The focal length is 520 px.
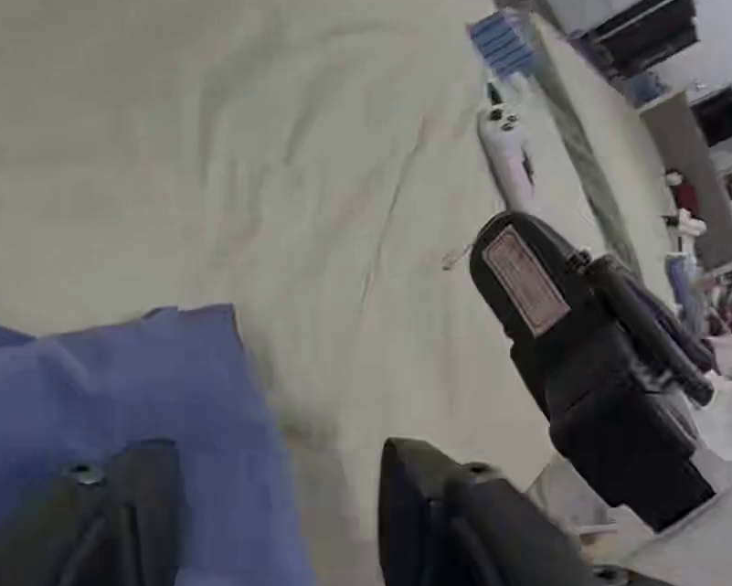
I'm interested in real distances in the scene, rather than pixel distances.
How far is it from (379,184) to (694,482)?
11.84 inches

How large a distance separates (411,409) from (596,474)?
0.20m

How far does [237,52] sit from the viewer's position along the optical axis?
1.015 feet

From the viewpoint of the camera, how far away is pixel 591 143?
1.58m

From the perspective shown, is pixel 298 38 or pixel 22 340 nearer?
pixel 22 340

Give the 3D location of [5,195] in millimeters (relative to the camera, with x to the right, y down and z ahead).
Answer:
(-151, -38, 180)

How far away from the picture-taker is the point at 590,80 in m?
2.04

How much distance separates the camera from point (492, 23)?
69.7 cm

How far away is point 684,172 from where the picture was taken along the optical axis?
299.7 centimetres

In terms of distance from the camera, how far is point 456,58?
1.935ft

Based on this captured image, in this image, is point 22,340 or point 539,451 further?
point 539,451

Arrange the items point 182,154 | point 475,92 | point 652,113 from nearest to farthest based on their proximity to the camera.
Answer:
1. point 182,154
2. point 475,92
3. point 652,113

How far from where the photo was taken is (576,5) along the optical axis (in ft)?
13.28

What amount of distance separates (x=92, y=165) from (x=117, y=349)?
9.0 cm

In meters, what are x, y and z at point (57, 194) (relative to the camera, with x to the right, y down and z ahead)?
(-0.136, -0.041, 0.199)

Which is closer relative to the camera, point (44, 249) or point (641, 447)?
point (641, 447)

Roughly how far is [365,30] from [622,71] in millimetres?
6195

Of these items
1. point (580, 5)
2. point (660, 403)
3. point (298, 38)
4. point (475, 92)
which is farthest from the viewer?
point (580, 5)

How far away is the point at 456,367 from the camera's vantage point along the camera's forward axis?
0.40m

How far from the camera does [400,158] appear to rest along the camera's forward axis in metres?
0.42

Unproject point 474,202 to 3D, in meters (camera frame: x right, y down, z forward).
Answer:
(0.107, -0.086, 0.499)

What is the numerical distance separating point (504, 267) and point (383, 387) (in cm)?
16.1

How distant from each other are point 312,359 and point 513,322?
13.5 cm
